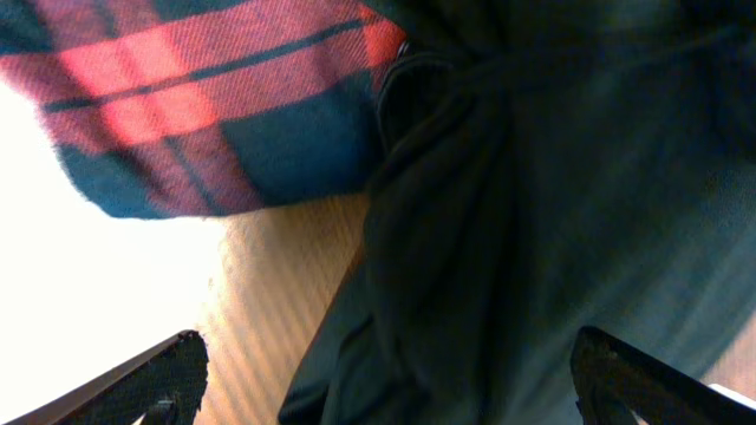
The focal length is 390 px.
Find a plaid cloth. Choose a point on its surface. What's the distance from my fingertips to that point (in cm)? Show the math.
Where the fingertips would meet: pixel (376, 349), depth ≈ 9.5 cm
Plaid cloth: pixel (200, 105), depth ≈ 13.0 cm
Ahead = object depth - fingertip depth = 13.0 - 9.5 = 3.5 cm
Right of the fingertips ≈ -6.1 cm
Down from the fingertips ≈ -7.1 cm
Total distance = √(ahead² + right² + down²) = √(3.5² + (-6.1)² + (-7.1)²) = 10.0 cm
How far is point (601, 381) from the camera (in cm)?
7.7
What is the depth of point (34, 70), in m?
0.116
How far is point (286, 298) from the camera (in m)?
0.162
